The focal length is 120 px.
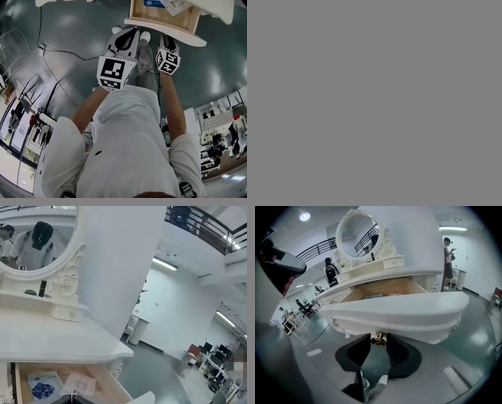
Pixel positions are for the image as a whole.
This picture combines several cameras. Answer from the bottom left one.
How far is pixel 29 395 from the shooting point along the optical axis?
0.591ft

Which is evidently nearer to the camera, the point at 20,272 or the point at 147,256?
the point at 20,272

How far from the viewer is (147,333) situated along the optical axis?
3.99m

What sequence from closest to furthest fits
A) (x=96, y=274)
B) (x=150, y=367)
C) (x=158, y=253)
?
(x=96, y=274)
(x=150, y=367)
(x=158, y=253)

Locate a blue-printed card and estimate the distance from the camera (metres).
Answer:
[45, 387], 0.236 metres

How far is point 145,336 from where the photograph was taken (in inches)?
156.93

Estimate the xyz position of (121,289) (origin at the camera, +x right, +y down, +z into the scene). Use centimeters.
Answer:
(-1.0, -11.9, 96.0)

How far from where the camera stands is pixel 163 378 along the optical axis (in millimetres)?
2318

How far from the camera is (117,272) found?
0.94 metres

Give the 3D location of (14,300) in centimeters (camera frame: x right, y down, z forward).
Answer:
(-46.1, -5.2, 37.2)

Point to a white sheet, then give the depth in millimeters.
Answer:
(81,385), 326 millimeters

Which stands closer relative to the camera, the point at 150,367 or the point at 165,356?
the point at 150,367

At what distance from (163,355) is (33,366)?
4289 millimetres

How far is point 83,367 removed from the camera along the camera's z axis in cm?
43.5

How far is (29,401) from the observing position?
0.537 ft

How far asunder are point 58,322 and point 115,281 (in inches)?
22.91

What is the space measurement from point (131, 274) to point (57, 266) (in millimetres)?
576

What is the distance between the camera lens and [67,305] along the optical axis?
51.4 cm

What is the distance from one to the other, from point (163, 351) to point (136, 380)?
8.310 feet
